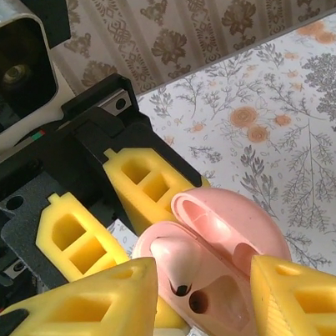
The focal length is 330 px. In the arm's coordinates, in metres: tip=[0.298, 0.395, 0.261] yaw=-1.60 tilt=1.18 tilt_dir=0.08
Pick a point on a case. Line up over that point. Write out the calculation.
Case: pixel (210, 281)
Going straight down, the gripper lands at: (213, 285)
Error right in the picture ~ -0.001 m
Error up in the picture ~ 0.001 m
Picture right, in the arm's axes = (cos(yaw), sin(yaw)) = (cos(-1.60), sin(-1.60)) = (-0.029, -1.000)
Picture up, in the arm's axes = (-sin(yaw), cos(yaw)) = (1.000, -0.029)
Move = error right * picture right + error up * picture up = -0.001 * (-0.029, -1.000) + 0.001 * (1.000, -0.029) = (0.001, 0.001) m
Goal = tip + move = (0.298, 0.395) + (0.001, 0.001) = (0.299, 0.396) m
Distance to move = sqrt(0.001**2 + 0.001**2) = 0.001 m
Lined up to begin with (within 0.02 m)? 0.001 < 0.02, so yes
